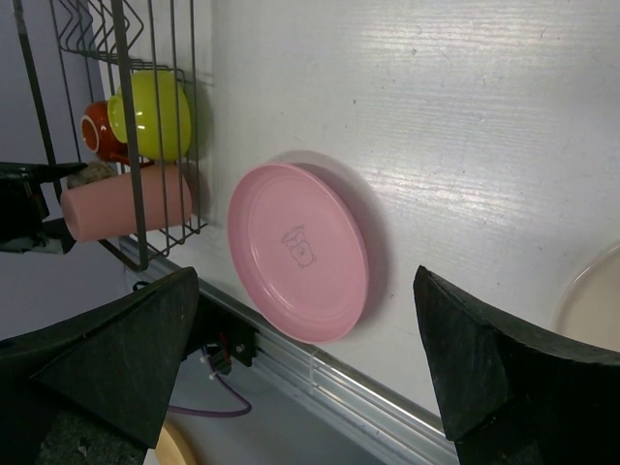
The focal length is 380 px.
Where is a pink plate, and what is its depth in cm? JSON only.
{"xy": [297, 251], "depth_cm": 42.0}
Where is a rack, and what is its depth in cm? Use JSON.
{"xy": [104, 31], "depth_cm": 54.2}
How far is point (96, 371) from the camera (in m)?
0.083
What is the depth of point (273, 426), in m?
0.569
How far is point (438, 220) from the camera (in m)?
0.308
